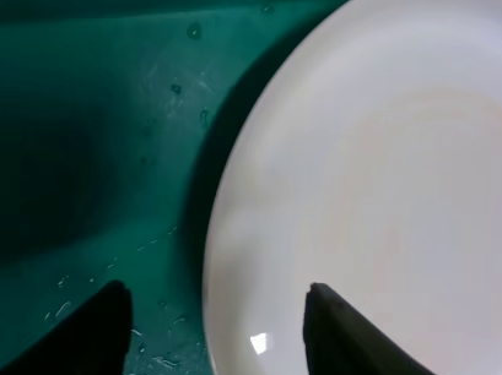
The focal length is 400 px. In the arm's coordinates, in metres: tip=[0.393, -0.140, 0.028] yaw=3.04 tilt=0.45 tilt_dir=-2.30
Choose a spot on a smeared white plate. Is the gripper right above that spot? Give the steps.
Smeared white plate: at (443, 82)
Spot straight below the gripper: (186, 255)
Gap right in the image ≈ 0.095 m
Gap up in the image ≈ 0.058 m
Image right, in the arm's axes = (cos(yaw), sin(yaw)) = (cos(3.04), sin(3.04)) = (-0.995, 0.101)
Image up, in the arm's axes = (-sin(yaw), cos(yaw)) = (-0.101, -0.995)
Move = gap right · image right + gap up · image up = 0.095 · (-0.995, 0.101) + 0.058 · (-0.101, -0.995) = (-0.100, -0.048) m
Target = tip + move = (0.393, -0.140) + (-0.100, -0.048) = (0.293, -0.188) m
Distance to move = √((-0.100)² + (-0.048)²) = 0.111 m
Lined up (within 0.02 m)? 0.111 ≥ 0.02, so no
